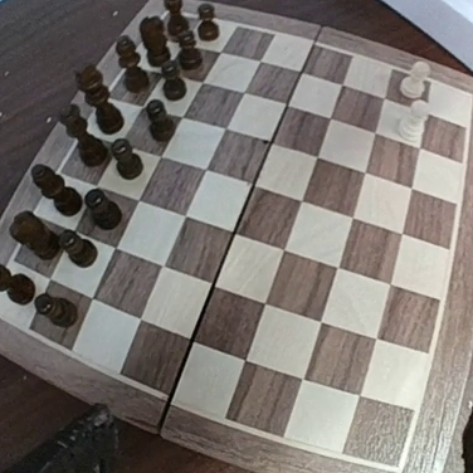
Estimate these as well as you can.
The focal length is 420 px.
the tiny cream-white pawn at pixel (410, 87) sideways distance from gripper: Right by 7.9 centimetres.
the tiny cream-white pawn at pixel (410, 87) forward separation from the gripper tips along the gripper's pointing direction: 21.7 centimetres.
vertical aim offset for the tiny cream-white pawn at pixel (410, 87), gripper frame: Up by 5.5 centimetres.
